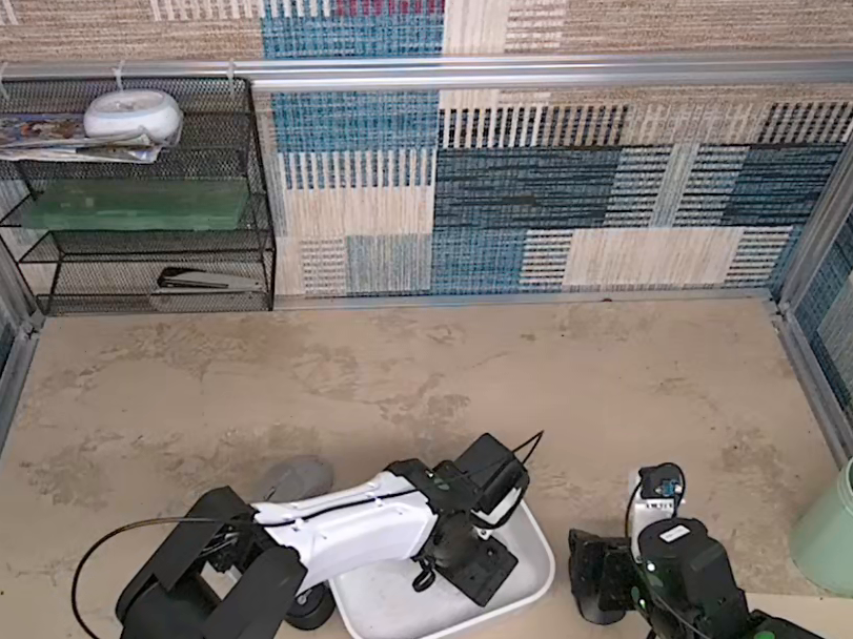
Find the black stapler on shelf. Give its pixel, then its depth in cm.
(170, 274), 112.5 cm
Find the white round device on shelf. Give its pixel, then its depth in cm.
(121, 115), 90.3 cm
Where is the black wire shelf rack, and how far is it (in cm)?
(128, 187), 109.3 cm
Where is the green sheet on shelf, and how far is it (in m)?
(52, 205), 1.013 m
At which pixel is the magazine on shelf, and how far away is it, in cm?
(47, 134), 93.6 cm
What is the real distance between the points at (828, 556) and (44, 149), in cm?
94.6
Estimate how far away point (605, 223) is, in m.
1.173
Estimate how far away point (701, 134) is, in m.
1.063
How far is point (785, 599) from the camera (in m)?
0.929
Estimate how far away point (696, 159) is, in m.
1.092
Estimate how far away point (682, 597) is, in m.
0.660
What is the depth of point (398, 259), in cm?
121.6
